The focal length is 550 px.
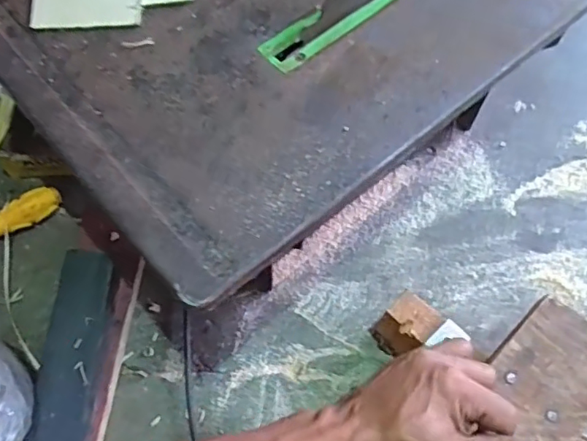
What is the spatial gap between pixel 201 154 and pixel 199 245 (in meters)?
0.066

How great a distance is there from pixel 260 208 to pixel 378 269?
0.894 ft

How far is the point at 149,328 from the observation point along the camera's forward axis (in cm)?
56.0

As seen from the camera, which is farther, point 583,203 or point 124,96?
point 583,203

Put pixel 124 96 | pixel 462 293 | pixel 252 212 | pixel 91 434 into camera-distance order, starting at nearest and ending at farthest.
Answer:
pixel 252 212 < pixel 124 96 < pixel 91 434 < pixel 462 293

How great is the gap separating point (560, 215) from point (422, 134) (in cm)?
32.5

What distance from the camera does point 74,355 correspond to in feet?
1.587

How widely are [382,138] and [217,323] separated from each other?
0.912ft

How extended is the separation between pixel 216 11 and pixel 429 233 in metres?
0.325

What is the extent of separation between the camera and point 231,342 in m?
0.546

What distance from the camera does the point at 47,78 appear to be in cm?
38.5

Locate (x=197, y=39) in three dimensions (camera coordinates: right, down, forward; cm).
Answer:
(-7.1, -13.3, 40.7)

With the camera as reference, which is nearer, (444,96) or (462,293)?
(444,96)

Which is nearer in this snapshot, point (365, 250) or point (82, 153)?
point (82, 153)

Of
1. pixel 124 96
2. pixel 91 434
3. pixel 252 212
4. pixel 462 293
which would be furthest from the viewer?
pixel 462 293

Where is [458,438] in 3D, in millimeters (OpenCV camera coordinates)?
(100, 133, 338)

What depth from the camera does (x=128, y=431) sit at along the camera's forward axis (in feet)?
1.651

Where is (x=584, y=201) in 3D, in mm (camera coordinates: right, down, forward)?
(320, -21, 633)

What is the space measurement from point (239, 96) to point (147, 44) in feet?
0.277

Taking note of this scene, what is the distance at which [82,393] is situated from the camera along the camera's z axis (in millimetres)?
472

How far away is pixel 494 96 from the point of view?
692 mm

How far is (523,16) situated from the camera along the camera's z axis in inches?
16.74

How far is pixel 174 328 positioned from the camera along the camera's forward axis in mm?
550
